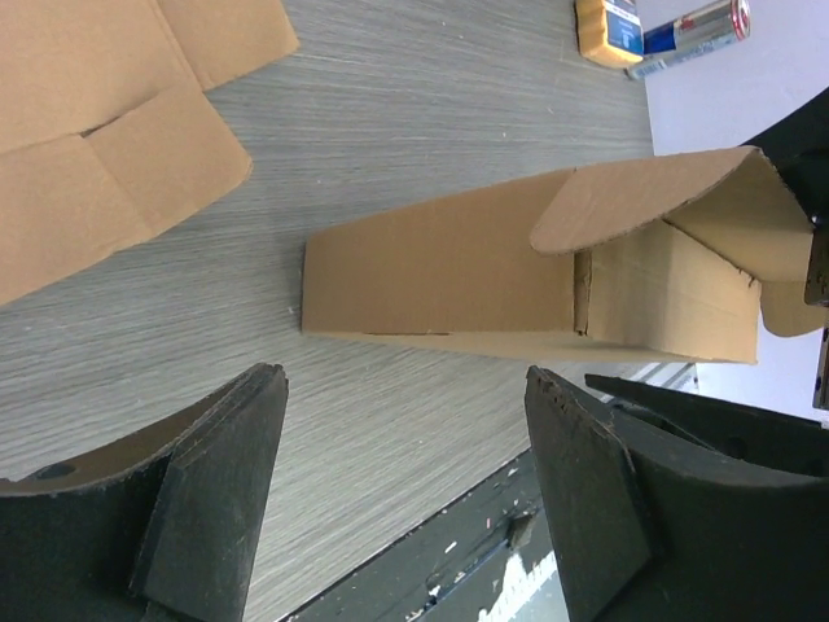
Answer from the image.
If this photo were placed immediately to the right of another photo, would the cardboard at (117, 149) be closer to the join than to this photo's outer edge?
yes
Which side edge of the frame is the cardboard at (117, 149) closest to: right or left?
left
